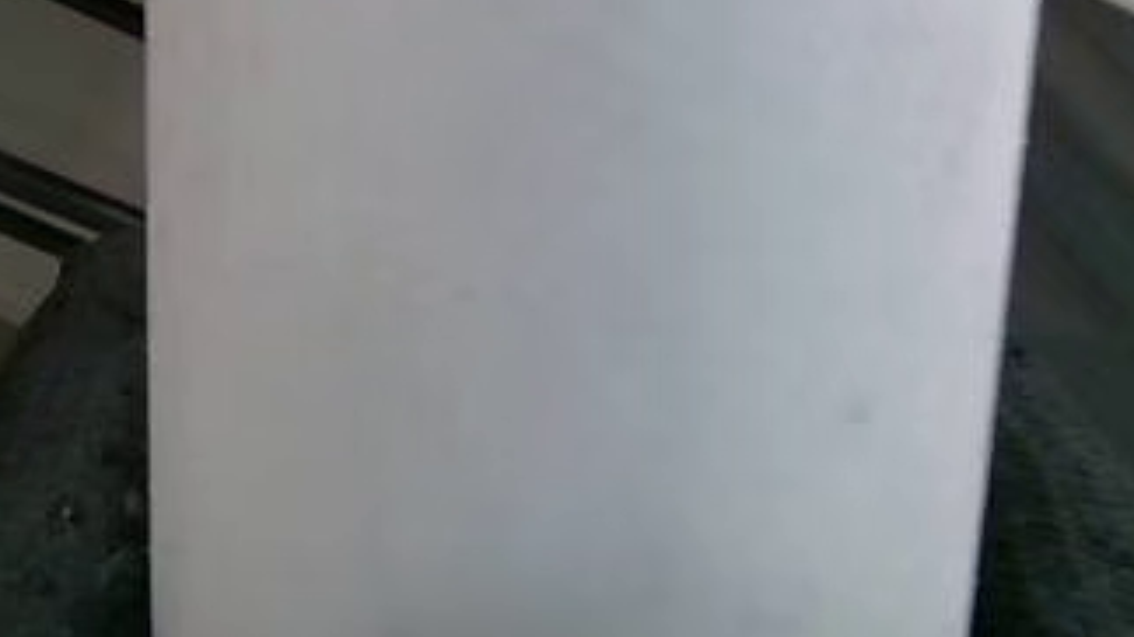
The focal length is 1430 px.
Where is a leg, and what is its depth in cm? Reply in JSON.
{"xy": [596, 106], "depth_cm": 5.2}
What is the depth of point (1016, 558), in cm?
6.1
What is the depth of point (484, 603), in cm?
5.4
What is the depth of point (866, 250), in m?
0.055
